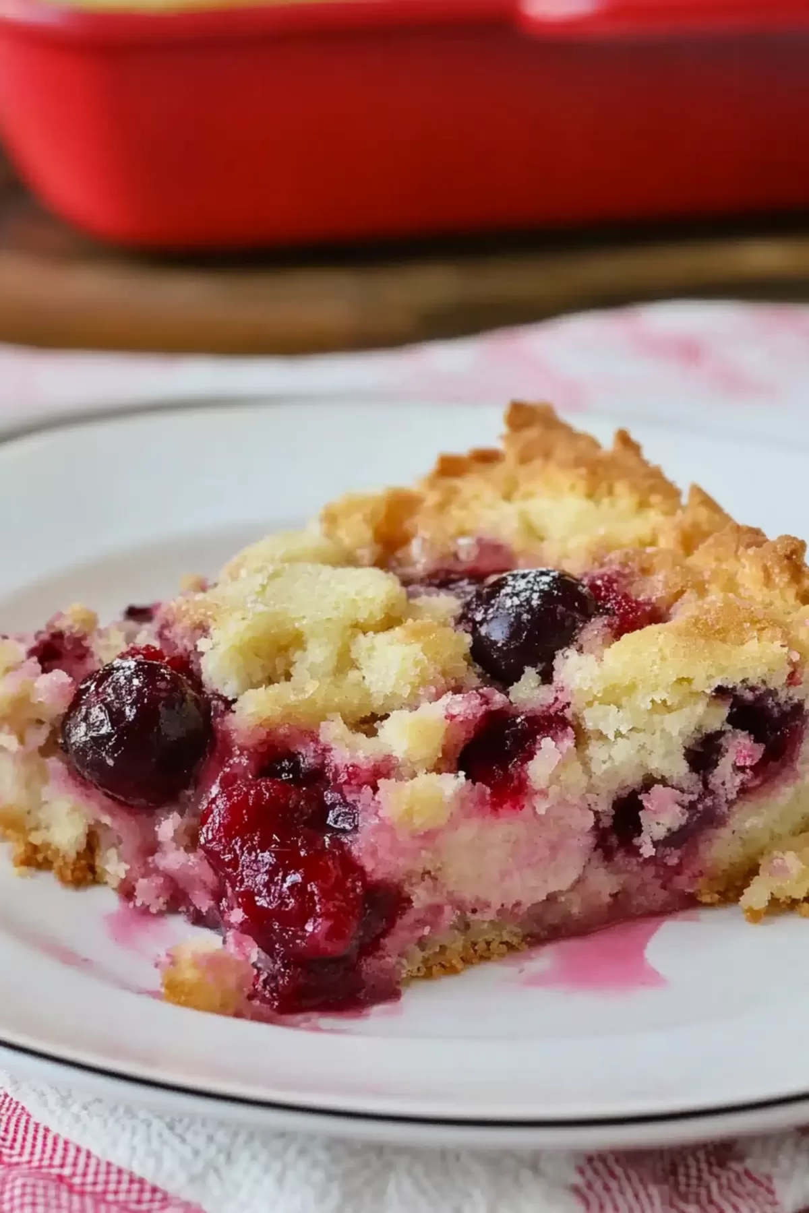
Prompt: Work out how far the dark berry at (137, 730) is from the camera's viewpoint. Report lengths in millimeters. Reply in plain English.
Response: Estimated at 226 mm.

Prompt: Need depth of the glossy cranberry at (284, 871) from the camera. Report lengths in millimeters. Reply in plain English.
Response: Roughly 219 mm.

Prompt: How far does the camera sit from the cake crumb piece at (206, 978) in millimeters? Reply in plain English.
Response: Approximately 216 mm.

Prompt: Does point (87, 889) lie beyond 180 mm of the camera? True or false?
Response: True.

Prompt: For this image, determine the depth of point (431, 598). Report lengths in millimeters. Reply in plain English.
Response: 247 mm from the camera.

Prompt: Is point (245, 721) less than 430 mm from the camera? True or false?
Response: True.

